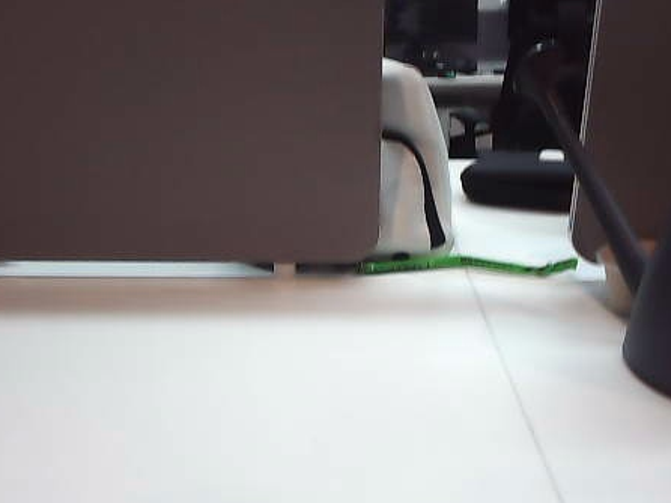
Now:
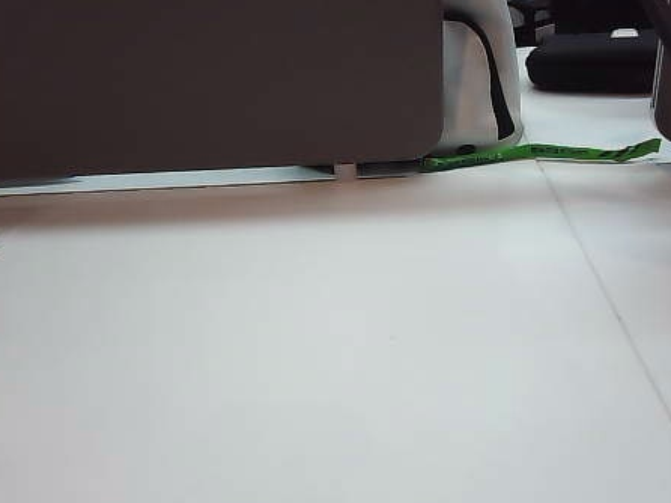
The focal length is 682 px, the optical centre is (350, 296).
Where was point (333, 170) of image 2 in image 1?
[273, 269]
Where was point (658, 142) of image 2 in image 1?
[575, 261]
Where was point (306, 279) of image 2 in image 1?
[237, 378]
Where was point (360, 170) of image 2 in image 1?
[299, 270]
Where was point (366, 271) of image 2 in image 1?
[297, 373]
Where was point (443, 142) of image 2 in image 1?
[378, 248]
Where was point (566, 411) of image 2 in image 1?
out of view
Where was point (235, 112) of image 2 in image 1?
[180, 209]
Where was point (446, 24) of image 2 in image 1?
[384, 143]
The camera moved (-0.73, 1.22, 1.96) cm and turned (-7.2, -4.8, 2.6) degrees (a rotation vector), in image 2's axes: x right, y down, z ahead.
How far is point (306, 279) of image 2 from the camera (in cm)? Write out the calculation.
Match in image 1: (237, 378)
Lens distortion: small
Without the rotation = (237, 378) rotated by (7.2, 4.8, -2.6) degrees = (298, 295)
Shift in y = 295 - 279 = 16 px
Pixels from centre = 295 - 296 = -1 px
Depth = (focal length * move down - pixels from centre * move ahead) / shift = (682 * 1.22 - (-1) * 1.96) / 16 = (832.04 - (-1.96)) / 16 = 834 / 16 = 52.1 cm
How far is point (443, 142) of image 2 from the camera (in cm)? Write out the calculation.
Match in image 1: (378, 248)
Lens distortion: small
Without the rotation = (378, 248) rotated by (7.2, 4.8, -2.6) degrees = (432, 157)
Shift in y = 157 - 142 = 15 px
Pixels from centre = 157 - 296 = -139 px
Depth = (focal length * move down - pixels from centre * move ahead) / shift = (682 * 1.22 - (-139) * 1.96) / 15 = (832.04 - (-272.44)) / 15 = 1104.48 / 15 = 73.6 cm
